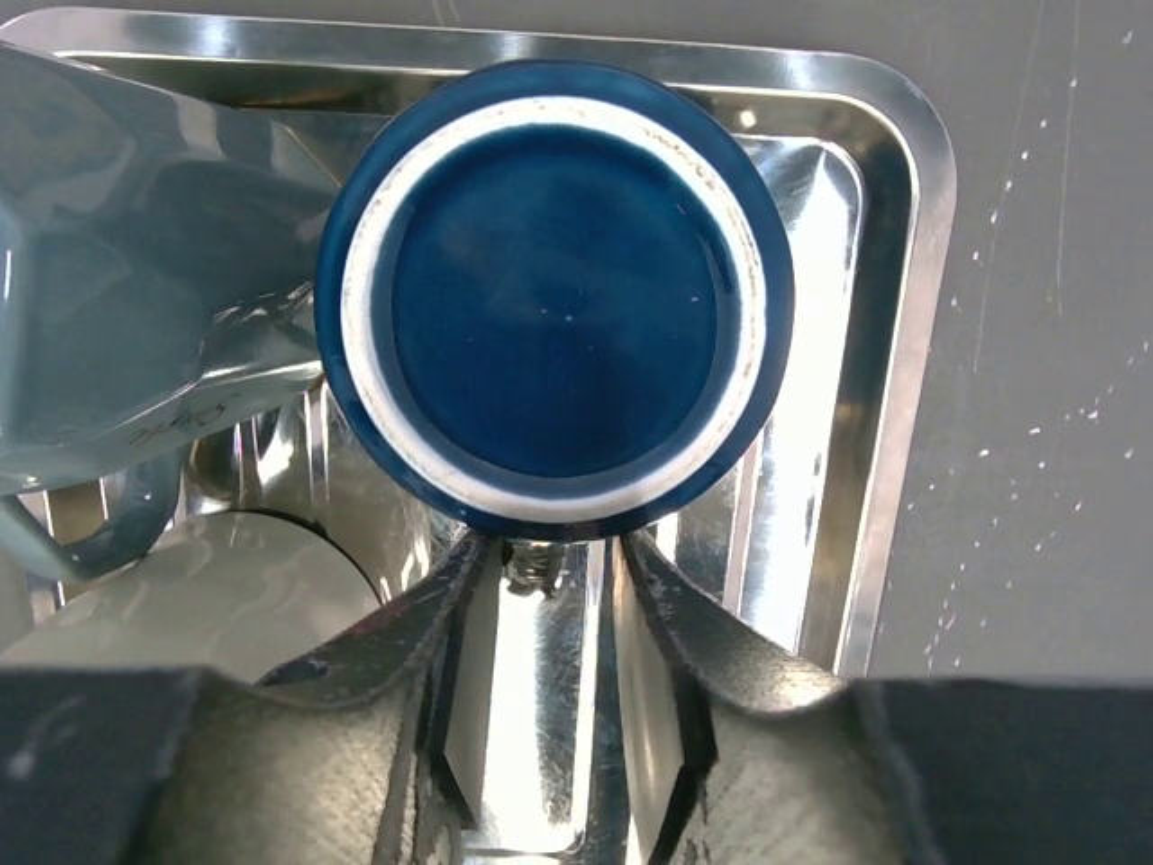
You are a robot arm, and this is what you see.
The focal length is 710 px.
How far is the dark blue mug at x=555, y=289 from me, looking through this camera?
0.109 metres
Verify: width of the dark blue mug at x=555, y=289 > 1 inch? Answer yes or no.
yes
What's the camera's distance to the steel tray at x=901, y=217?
0.185 metres
